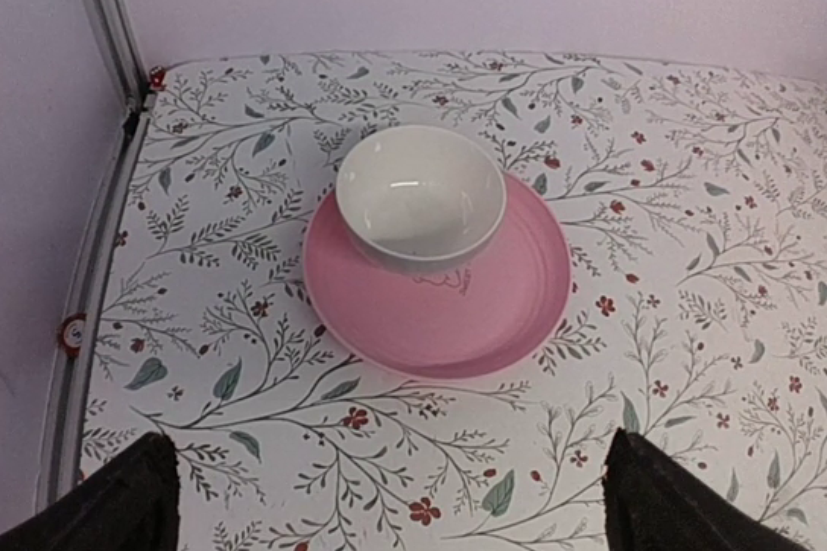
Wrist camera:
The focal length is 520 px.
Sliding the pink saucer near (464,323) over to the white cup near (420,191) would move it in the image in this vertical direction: up.
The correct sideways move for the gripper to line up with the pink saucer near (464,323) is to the right.
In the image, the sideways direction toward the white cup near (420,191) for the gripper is right.
